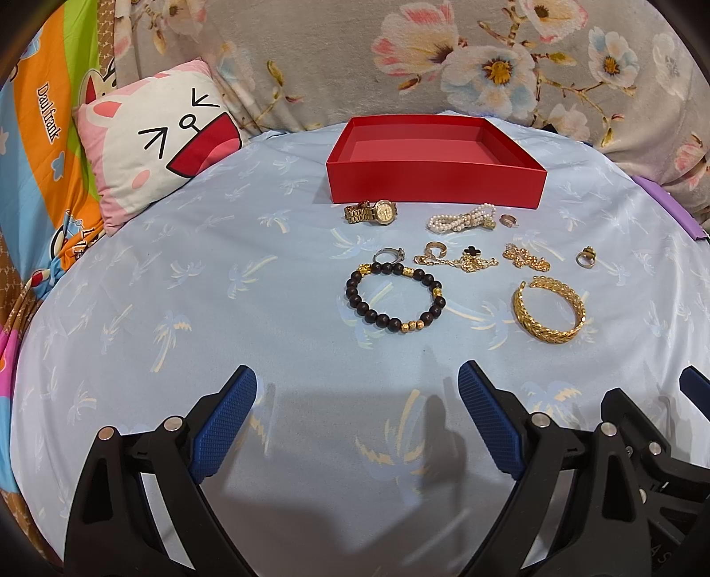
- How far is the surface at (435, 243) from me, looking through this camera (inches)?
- Around 8.5 in.
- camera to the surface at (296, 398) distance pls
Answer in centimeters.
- Around 13.5 cm.
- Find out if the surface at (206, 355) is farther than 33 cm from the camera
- No.
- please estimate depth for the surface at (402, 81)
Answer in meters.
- Around 0.446 m.
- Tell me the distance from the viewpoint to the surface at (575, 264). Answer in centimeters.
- Around 18.7 cm.
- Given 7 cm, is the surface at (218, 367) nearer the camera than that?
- No.
